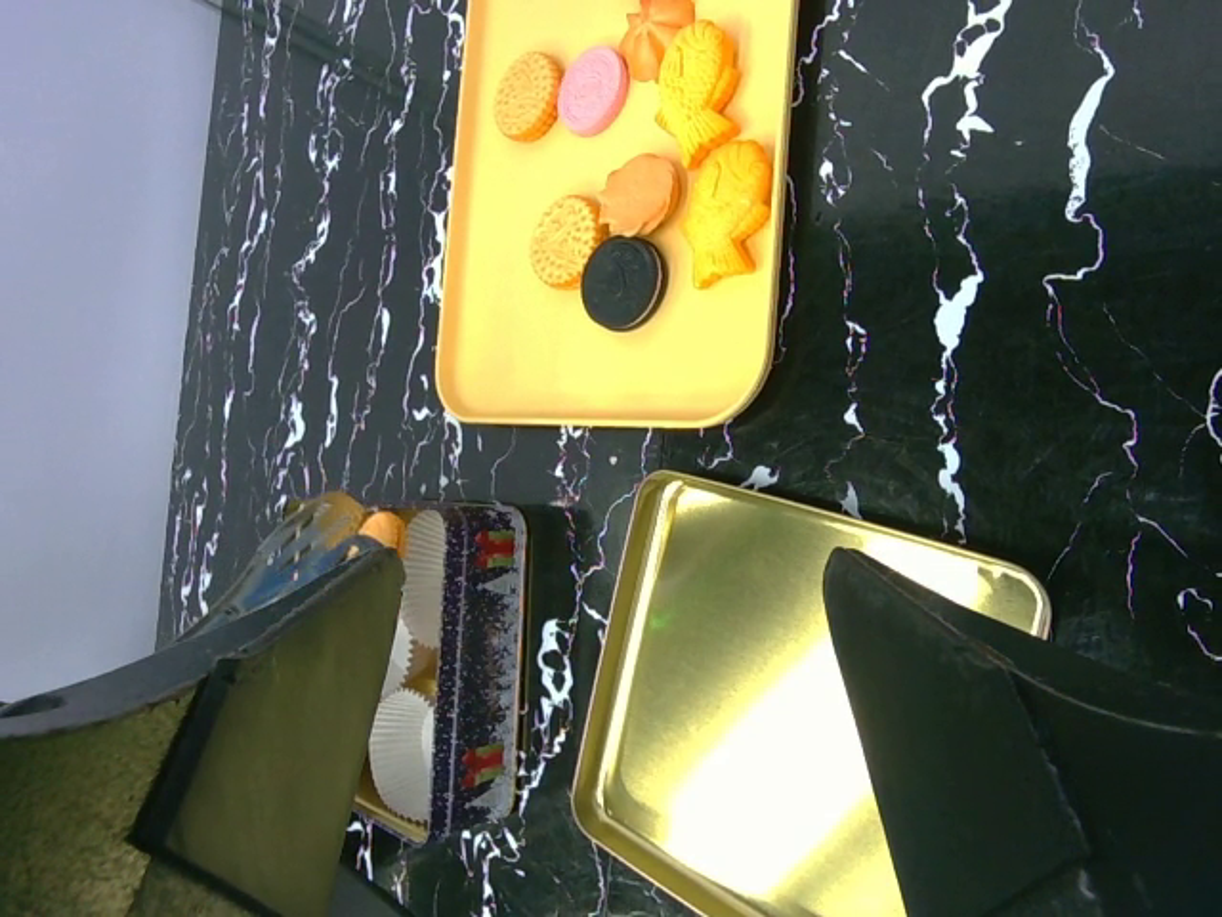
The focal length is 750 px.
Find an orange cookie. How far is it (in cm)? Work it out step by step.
Pixel: (524, 109)
Opposite edges: (521, 141), (533, 52)
Span in the image = √((533 - 521)² + (141 - 52)²) = 90 px
Real span ≈ 4.9 cm
Distance = focal length × real span / span in the image = 750 × 4.9 / 90 = 40.8 cm
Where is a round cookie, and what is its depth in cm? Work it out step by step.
Pixel: (596, 81)
Opposite edges: (563, 122), (624, 61)
Span in the image = √((624 - 563)² + (122 - 61)²) = 86 px
Real span ≈ 4.3 cm
Distance = focal length × real span / span in the image = 750 × 4.3 / 86 = 37.5 cm
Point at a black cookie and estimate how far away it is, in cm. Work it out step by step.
Pixel: (625, 268)
Opposite edges: (602, 325), (644, 241)
Span in the image = √((644 - 602)² + (325 - 241)²) = 94 px
Real span ≈ 4.4 cm
Distance = focal length × real span / span in the image = 750 × 4.4 / 94 = 35.1 cm
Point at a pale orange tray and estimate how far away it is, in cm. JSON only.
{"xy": [524, 358], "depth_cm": 41.5}
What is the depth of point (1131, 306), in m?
0.239
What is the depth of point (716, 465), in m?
0.336
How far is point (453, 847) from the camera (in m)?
0.434
